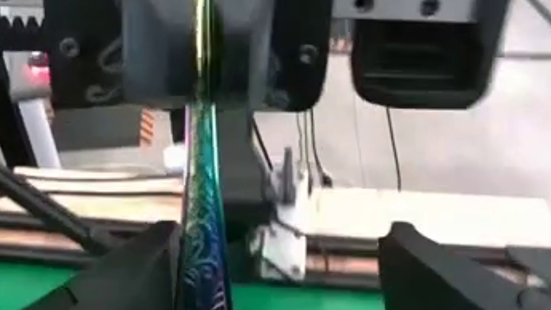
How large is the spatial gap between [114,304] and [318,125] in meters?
2.305

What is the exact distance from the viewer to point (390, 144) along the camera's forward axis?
2.266 meters

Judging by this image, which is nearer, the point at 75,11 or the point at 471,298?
the point at 471,298

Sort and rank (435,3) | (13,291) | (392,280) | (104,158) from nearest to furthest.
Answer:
(392,280)
(435,3)
(13,291)
(104,158)

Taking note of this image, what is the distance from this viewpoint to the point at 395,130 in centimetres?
236.6

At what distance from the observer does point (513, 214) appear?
703 millimetres

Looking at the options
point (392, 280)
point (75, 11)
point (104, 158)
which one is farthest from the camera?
point (104, 158)

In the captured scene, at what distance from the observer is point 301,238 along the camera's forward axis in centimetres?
63.7

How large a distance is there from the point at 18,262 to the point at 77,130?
1.498 metres

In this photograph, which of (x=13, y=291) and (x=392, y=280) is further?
(x=13, y=291)

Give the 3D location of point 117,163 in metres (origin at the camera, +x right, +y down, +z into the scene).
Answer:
(-0.619, 0.034, 1.979)

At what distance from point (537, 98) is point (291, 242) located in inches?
92.78

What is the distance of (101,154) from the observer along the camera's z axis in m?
2.018

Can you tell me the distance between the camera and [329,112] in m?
2.449

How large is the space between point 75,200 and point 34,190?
0.140 m

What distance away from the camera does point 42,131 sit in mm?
1560

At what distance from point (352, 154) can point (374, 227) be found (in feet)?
5.044

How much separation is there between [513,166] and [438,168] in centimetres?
30.8

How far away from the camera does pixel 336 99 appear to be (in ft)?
8.347

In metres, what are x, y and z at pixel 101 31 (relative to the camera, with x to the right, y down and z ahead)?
(-0.046, -0.032, 0.132)

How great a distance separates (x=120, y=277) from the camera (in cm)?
7.7

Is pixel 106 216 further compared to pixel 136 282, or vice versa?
pixel 106 216

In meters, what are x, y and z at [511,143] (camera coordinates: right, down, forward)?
(1.010, -0.052, 2.313)
